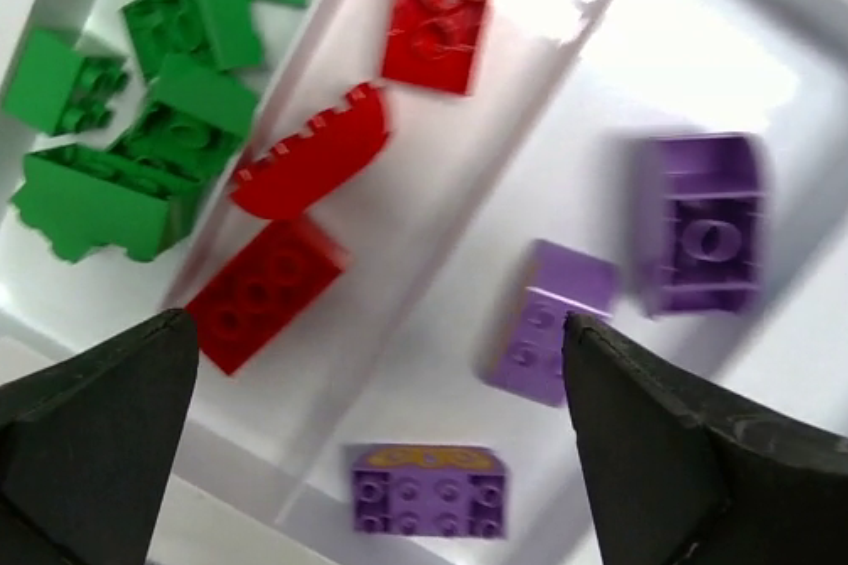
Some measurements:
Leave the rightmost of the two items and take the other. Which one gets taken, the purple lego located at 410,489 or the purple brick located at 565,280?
The purple lego.
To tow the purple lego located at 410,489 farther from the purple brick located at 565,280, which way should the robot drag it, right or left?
Left.
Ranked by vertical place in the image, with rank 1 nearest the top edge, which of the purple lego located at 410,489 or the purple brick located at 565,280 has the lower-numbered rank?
The purple brick.
